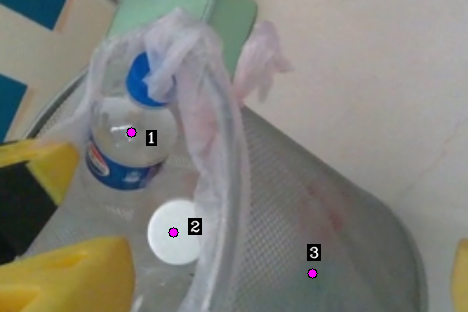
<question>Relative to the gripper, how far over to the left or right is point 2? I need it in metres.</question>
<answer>left 0.058</answer>
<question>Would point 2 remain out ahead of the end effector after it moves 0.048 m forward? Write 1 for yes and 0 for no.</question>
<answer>1</answer>
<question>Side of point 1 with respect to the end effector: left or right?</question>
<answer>left</answer>
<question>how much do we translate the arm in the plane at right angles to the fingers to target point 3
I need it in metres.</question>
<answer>right 0.013, down 0.152</answer>
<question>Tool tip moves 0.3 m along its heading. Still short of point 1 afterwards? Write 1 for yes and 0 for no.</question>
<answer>0</answer>
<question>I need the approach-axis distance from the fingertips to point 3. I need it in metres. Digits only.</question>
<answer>0.134</answer>
